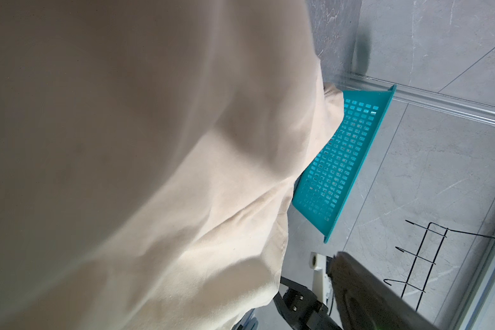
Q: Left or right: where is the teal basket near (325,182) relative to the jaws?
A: Right.
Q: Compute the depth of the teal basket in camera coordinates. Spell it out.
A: Forty-eight centimetres.
